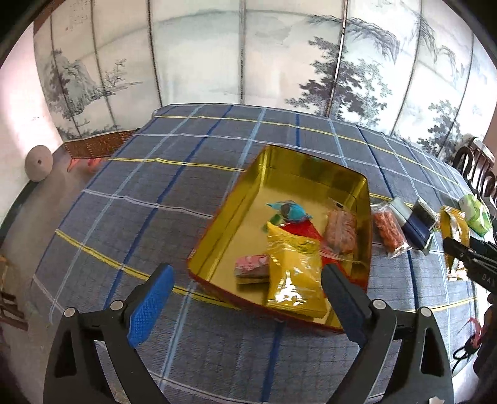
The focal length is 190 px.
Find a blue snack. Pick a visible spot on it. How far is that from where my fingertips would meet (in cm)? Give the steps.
Where the fingertips would meet: pixel (247, 261), depth ~ 13.1 cm
Blue snack: pixel (292, 212), depth ~ 22.8 cm
Ahead = object depth - fingertip depth = 22.8 - 13.1 = 9.7 cm
Right of the fingertips ~ 5.5 cm
Down from the fingertips ~ -3.3 cm
Total distance = sqrt(ahead**2 + right**2 + down**2) = sqrt(9.7**2 + 5.5**2 + (-3.3)**2) = 11.6 cm
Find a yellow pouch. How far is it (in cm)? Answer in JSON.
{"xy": [295, 291], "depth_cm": 15.6}
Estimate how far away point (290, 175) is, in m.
0.324
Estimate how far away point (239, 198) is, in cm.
25.9
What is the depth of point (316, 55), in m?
0.656
